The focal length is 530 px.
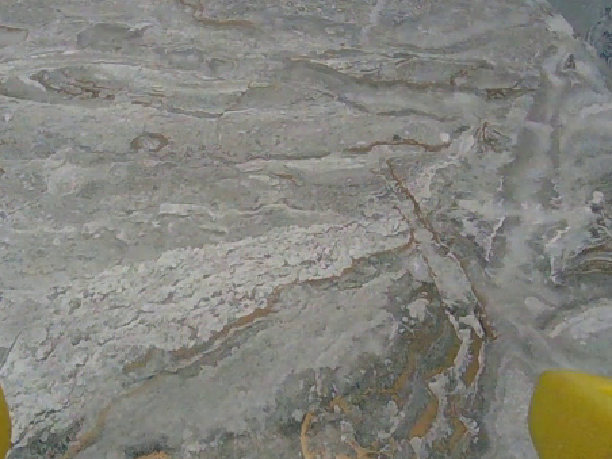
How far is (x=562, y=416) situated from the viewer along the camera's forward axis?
91mm

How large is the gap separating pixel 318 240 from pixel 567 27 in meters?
0.209

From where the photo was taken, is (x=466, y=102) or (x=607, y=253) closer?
(x=607, y=253)

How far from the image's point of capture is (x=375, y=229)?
196 millimetres

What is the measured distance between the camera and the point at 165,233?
184 millimetres

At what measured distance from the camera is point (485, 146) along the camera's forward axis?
0.229m

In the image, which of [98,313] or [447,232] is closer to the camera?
[98,313]

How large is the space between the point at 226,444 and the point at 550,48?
9.98 inches

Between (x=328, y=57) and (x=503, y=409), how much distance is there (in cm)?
17.2

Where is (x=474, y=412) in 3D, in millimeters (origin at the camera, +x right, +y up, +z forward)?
(49, -53, 160)

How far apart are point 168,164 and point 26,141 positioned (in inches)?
2.31

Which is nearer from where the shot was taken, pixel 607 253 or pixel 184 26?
pixel 607 253

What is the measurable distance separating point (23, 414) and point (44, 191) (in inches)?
3.22

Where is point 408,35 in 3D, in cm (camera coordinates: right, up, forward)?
(5.3, 10.1, 27.3)

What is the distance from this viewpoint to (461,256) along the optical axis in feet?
0.634

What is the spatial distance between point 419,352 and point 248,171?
0.091m

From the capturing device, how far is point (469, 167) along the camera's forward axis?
0.221 metres

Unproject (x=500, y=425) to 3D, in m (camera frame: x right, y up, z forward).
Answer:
(0.055, -0.056, 0.159)

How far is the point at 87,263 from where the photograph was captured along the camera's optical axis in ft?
0.567

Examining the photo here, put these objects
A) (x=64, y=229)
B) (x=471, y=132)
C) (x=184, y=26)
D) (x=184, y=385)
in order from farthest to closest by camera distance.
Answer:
(x=184, y=26)
(x=471, y=132)
(x=64, y=229)
(x=184, y=385)

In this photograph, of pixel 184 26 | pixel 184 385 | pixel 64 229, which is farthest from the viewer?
pixel 184 26

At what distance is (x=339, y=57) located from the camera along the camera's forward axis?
0.839ft

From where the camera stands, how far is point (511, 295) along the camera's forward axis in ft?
0.610
